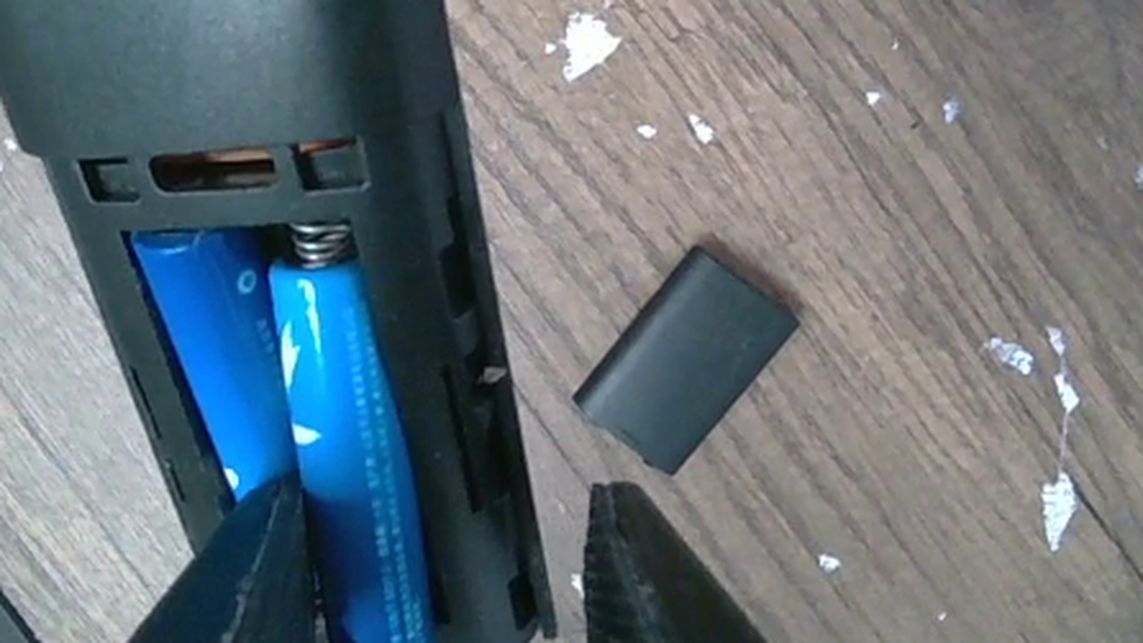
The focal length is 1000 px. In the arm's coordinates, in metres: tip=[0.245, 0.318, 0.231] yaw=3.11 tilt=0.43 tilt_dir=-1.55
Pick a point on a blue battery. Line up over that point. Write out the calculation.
Blue battery: at (208, 277)
Going straight down, the gripper lands at: (490, 542)
Error right in the picture ≈ -0.024 m
Error up in the picture ≈ 0.026 m
Picture right, in the arm's axes = (cos(yaw), sin(yaw)) = (cos(3.11), sin(3.11)) = (-1.000, 0.032)
Picture up, in the arm's axes = (-sin(yaw), cos(yaw)) = (-0.032, -1.000)
Move = error right × picture right + error up × picture up = -0.024 × (-1.000, 0.032) + 0.026 × (-0.032, -1.000) = (0.023, -0.027) m
Target = tip + move = (0.245, 0.318) + (0.023, -0.027) = (0.268, 0.291) m
Distance to move = √(0.023² + (-0.027)²) = 0.035 m
Lined up before the move (within 0.02 m)? 0.035 ≥ 0.02, so no
